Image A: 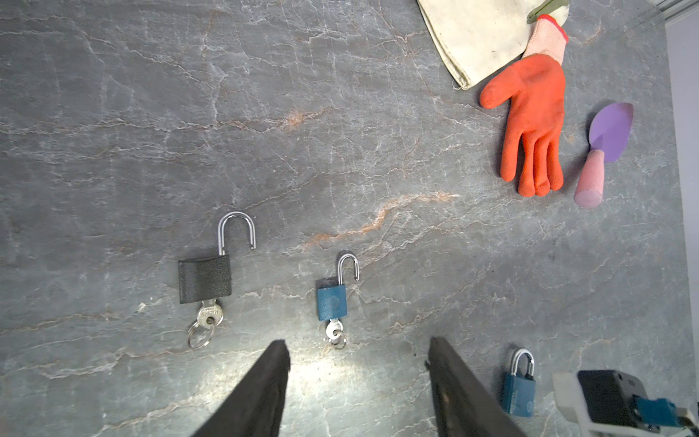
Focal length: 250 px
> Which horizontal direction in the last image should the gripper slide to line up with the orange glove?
right
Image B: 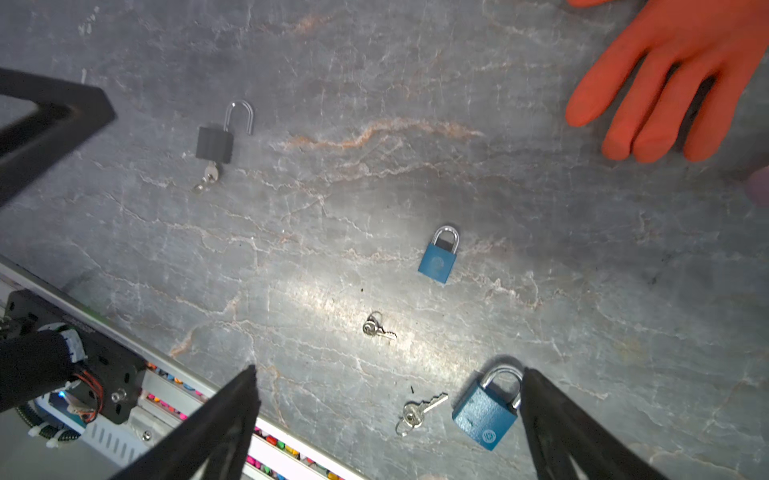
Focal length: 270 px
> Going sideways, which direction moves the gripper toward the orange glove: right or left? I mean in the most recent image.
right
